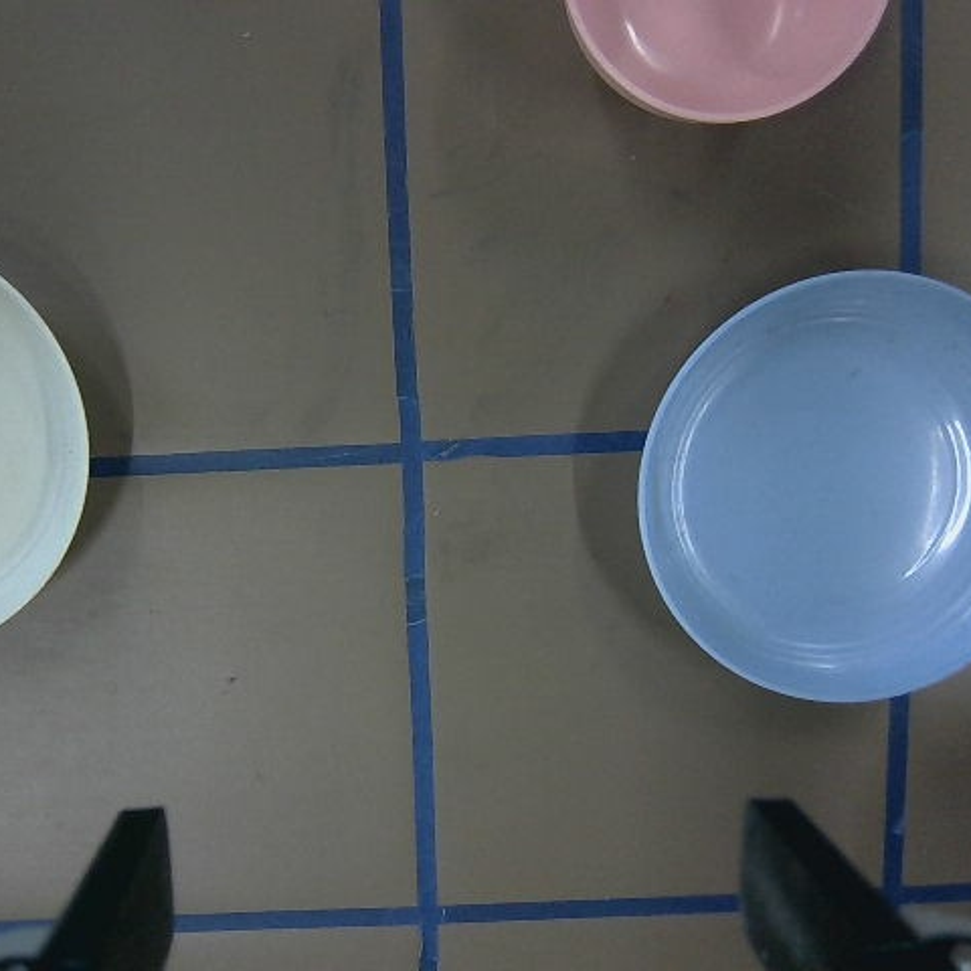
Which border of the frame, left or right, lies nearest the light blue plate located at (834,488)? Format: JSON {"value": "right"}
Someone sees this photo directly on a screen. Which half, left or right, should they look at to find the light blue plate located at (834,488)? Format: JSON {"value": "right"}
